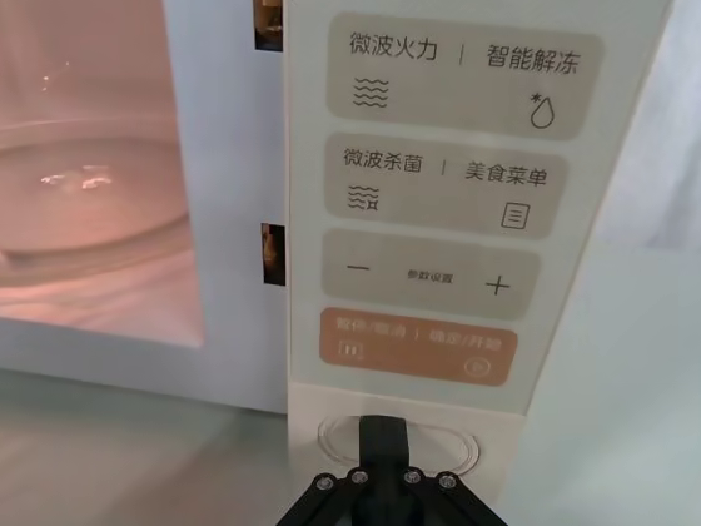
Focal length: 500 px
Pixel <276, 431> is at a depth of 22.5 cm.
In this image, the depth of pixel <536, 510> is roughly 20.2 cm.
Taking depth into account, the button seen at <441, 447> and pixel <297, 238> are 9.2 cm apart.
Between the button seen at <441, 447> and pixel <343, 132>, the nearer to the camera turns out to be pixel <343, 132>.
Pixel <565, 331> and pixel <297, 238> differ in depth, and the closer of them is pixel <297, 238>.
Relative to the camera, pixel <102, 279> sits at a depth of 23.9 cm.
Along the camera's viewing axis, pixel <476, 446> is 17.0 cm out.
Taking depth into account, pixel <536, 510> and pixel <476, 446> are 6.0 cm apart.
